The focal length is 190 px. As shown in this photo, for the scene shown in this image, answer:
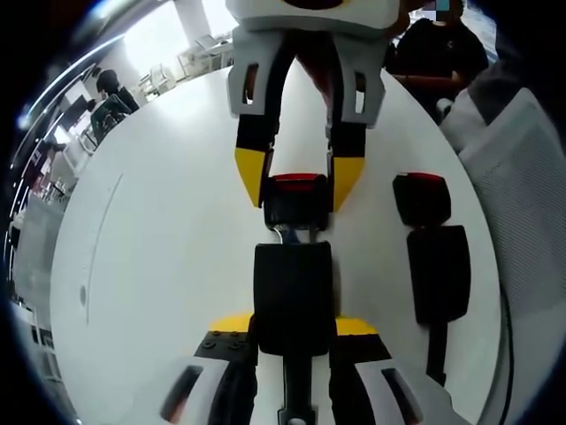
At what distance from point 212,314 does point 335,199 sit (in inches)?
5.32

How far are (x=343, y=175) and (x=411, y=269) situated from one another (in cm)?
8.9

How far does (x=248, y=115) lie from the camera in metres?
0.100

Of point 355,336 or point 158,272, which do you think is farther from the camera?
point 158,272

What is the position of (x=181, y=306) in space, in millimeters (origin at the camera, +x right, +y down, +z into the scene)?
(-100, 74, 137)

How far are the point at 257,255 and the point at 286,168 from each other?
10.3 cm

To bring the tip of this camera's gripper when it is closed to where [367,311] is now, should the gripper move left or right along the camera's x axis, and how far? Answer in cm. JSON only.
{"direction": "right", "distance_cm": 5.4}

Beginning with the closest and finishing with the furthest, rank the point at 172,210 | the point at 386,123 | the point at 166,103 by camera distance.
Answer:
the point at 172,210 < the point at 386,123 < the point at 166,103

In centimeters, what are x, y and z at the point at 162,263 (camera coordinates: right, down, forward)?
(-13.3, 3.9, 15.6)

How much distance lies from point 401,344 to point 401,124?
0.264m

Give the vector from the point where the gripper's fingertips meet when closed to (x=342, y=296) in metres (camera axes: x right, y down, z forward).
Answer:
(0.035, -0.005, 0.015)

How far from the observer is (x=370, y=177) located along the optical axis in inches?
6.66

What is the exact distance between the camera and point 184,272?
150mm

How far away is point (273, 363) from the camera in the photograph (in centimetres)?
11.4

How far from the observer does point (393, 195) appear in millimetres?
159

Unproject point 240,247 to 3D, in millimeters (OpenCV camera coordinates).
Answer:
(-44, 19, 155)

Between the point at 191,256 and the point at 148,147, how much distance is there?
0.874 feet

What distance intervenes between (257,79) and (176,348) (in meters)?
0.223

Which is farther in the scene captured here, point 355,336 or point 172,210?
point 172,210

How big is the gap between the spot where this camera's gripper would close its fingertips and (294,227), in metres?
0.062

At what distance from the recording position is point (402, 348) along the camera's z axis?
0.346ft

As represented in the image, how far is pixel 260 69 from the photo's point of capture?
0.082m

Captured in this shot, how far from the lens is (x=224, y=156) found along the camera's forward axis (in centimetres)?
20.2

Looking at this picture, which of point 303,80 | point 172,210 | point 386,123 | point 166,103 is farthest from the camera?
point 166,103

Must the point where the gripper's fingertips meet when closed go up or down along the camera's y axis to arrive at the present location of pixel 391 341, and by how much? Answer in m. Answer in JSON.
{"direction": "down", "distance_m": 0.032}

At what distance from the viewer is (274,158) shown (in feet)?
0.625

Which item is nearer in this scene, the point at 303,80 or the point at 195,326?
the point at 195,326
